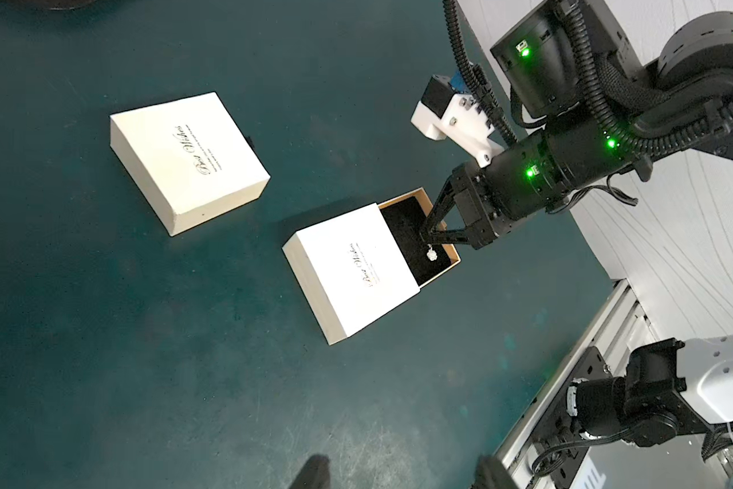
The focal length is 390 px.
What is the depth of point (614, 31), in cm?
23.0
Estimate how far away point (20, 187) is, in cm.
24.6
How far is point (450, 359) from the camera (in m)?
0.404
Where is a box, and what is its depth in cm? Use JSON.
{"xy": [179, 145], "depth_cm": 27.9}
